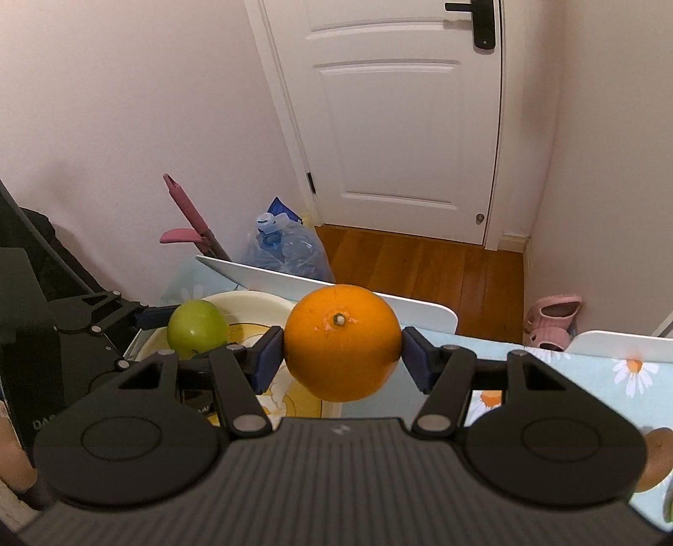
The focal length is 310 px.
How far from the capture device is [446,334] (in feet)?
0.802

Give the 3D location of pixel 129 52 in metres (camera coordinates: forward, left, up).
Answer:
(0.512, 0.513, 0.505)

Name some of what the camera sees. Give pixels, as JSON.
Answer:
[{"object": "water bottle", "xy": [285, 248]}]

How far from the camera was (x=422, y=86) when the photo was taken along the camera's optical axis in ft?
2.867

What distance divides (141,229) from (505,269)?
129.8 centimetres

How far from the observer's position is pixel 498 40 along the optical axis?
659 mm

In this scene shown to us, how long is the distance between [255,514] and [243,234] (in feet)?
3.701

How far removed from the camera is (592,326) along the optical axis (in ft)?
1.441

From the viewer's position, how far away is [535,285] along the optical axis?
0.943m

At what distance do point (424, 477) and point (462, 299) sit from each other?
1.188 meters

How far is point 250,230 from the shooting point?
44.59 inches

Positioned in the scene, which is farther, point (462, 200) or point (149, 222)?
point (462, 200)

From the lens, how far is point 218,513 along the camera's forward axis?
0.032 m

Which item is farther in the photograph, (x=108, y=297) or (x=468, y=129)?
(x=468, y=129)

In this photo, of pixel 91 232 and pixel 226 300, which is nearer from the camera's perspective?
pixel 226 300

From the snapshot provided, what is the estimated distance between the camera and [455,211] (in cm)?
119.6

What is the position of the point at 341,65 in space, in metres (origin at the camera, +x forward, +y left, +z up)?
(0.913, -0.008, 0.646)

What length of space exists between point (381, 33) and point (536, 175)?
711 millimetres
